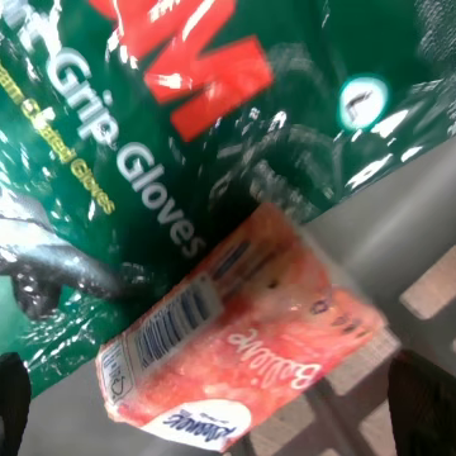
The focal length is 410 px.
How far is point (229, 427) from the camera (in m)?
0.114
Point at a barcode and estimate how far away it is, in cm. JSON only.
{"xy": [191, 308], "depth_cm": 11.1}
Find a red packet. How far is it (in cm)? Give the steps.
Location: (259, 323)
Endpoints: (141, 427), (326, 263)
Size in the image = sqrt((326 - 141)^2 + (427 - 263)^2) = 247 px
Actual size: about 6.5 cm
Depth = focal length * actual size / size in the image = 410 * 6.5 / 247 = 10.8 cm
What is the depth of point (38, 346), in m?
0.125
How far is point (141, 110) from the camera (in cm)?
10.4
